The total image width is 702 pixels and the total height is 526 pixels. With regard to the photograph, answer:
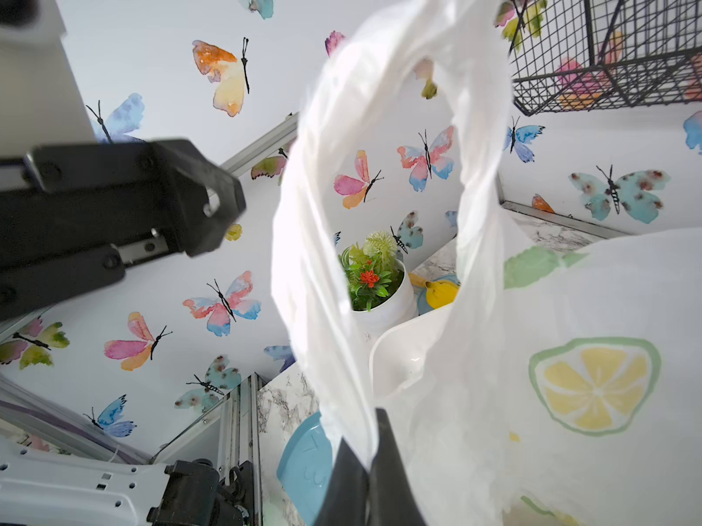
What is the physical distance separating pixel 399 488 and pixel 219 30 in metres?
0.639

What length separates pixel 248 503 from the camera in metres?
0.474

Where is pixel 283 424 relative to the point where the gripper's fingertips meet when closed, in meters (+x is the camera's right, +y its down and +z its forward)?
(-0.131, 0.236, 0.470)

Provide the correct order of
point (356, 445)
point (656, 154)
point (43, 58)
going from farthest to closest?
point (656, 154) → point (43, 58) → point (356, 445)

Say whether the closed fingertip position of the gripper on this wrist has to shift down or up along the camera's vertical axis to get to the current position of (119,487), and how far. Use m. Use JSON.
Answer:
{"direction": "down", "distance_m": 0.190}

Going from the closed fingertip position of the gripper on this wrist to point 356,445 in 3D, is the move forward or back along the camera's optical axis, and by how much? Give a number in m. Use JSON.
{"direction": "back", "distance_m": 0.021}

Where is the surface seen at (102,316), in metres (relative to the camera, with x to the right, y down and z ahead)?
(-0.472, 0.094, 0.572)

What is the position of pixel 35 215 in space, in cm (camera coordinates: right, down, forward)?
(-13.0, -1.8, 12.5)

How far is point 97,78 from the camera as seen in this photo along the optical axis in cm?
47.2

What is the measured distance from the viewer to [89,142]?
13.3 centimetres

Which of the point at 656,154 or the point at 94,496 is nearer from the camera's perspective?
the point at 94,496

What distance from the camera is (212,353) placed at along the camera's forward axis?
2.200 ft

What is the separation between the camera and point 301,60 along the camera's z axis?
542 millimetres

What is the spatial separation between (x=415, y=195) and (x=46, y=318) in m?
0.761

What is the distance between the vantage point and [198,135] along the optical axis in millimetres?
536

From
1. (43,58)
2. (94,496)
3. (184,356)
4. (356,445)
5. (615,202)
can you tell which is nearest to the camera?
(356,445)

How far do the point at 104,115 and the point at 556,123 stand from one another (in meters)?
0.765

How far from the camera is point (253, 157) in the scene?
0.523m

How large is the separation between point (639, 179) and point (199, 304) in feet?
2.656

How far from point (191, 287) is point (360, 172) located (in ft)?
1.375

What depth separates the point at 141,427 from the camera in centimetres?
66.7

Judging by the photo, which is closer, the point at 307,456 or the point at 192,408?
the point at 307,456

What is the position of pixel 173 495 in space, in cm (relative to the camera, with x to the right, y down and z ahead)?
(-21.7, 26.5, 36.7)

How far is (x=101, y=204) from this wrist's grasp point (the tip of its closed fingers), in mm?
152

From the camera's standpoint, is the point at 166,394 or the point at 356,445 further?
the point at 166,394

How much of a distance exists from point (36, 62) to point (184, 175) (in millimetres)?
62

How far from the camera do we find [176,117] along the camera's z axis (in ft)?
1.702
